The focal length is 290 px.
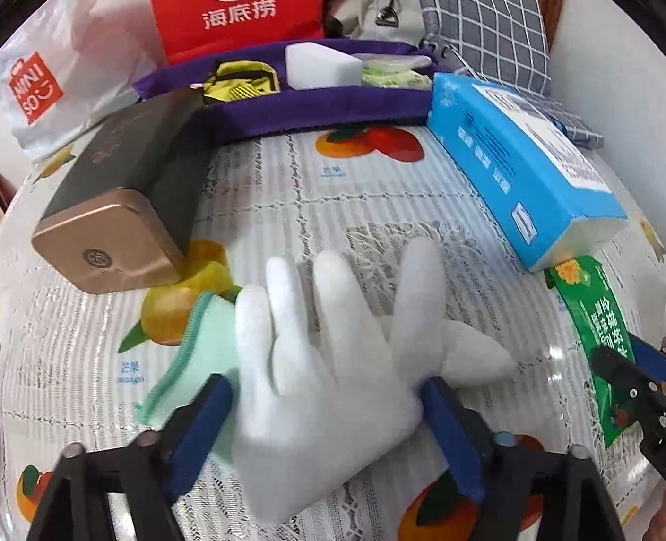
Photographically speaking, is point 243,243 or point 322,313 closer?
point 322,313

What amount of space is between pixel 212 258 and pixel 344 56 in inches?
7.85

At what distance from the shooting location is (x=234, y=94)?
0.205 metres

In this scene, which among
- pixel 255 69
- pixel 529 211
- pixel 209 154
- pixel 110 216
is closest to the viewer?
pixel 110 216

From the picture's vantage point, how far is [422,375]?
10.3cm

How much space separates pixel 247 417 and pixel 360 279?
0.084 m

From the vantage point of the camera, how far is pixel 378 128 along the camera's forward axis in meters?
0.221

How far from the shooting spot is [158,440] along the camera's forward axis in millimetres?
60

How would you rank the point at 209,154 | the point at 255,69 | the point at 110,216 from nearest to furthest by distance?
the point at 110,216
the point at 209,154
the point at 255,69

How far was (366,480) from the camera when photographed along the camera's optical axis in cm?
9.3

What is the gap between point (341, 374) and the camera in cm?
9.9

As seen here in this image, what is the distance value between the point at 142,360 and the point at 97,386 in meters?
0.035

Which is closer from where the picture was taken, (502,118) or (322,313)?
(322,313)

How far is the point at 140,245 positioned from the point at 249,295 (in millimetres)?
58

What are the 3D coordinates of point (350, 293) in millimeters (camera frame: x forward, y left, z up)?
(117, -7, -9)

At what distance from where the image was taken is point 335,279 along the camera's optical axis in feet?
0.395

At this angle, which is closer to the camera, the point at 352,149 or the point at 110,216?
the point at 110,216

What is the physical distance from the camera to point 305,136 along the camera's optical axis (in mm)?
211

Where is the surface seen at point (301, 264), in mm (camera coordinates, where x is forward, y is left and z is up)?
(148, 16, 3)

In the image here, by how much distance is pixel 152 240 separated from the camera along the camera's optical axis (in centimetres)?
11.1

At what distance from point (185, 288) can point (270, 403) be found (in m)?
0.081

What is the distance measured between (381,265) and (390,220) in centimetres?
3.3

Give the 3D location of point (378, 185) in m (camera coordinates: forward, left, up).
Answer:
(0.183, -0.030, 0.056)
